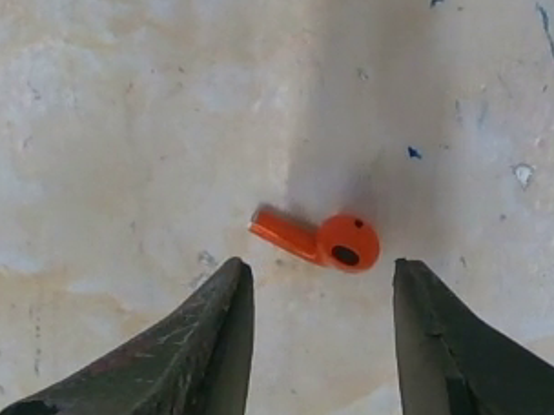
### Depth reading at point <416, 66> (metres)?
About 0.160 meters.

### For this image, determine the depth of point <407, 237>. [metres]
0.174 meters, roughly.

### How far does the camera sit from point <287, 408> (metres)?
Close to 0.198 meters.

### Point <318, 379> is how far from the camera (metres)?
Depth: 0.193 meters.

### Determine the distance from point <90, 335> to point <318, 379>. [metres]
0.063 meters

